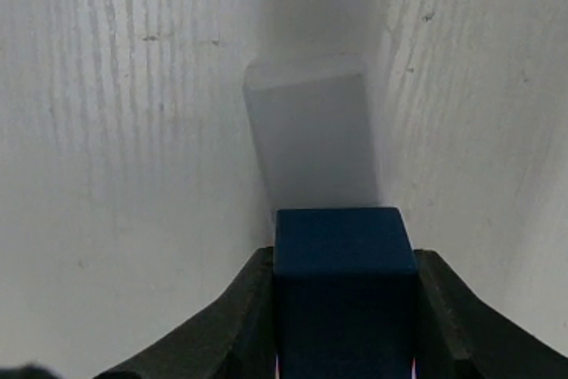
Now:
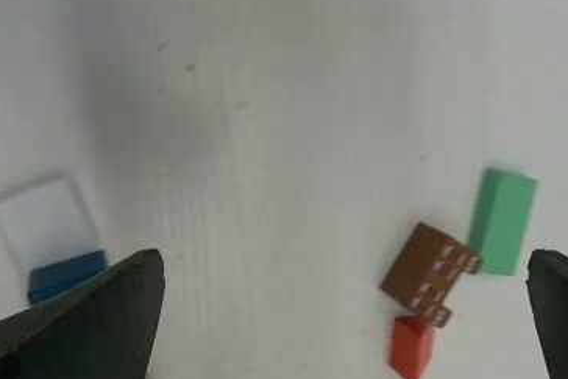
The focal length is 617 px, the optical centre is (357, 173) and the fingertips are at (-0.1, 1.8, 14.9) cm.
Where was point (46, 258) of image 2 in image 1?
[303, 188]
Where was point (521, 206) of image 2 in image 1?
out of view
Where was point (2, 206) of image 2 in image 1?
[257, 86]
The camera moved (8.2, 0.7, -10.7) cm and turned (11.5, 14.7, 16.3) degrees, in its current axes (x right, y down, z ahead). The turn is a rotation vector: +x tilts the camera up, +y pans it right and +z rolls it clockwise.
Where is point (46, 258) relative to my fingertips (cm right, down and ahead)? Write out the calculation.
Same point in image 1: (303, 188)
Lens distortion: small
With the camera's turn undone = (303, 188) rotated by (-11.5, -14.7, -16.3) degrees = (159, 358)
Shift in x = 159 - 46 = 113 px
Pixels from centre = 159 - 357 = -198 px
Depth = (focal length · move right - pixels from centre · move ahead) / shift = (617 · 8.2 - (-198) · (-10.7)) / 113 = (5059.4 - 2118.6) / 113 = 2940.8 / 113 = 26.0 cm
Right of the camera ≈ -13.3 cm
Down from the camera ≈ 3.6 cm
From the fingertips = (right, down, depth) - fingertips = (-13.3, 3.6, 26.0) - (-0.1, 1.8, 14.9) = (-13.2, 1.8, 11.1) cm
Between the fingers? no
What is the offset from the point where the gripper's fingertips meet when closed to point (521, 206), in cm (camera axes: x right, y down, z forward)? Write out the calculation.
Same point in image 1: out of view, so can't triangulate
Depth ≈ 34.8 cm
Right of the camera = (x - centre x) · depth / focal length = (521 - 357) · 34.8 / 617 = 9.2 cm
Down from the camera = (y - centre y) · depth / focal length = (206 - 173) · 34.8 / 617 = 1.9 cm
From the fingertips = (right, down, depth) - fingertips = (9.2, 1.9, 34.8) - (-0.1, 1.8, 14.9) = (9.3, 0.1, 19.9) cm
Between the fingers? no
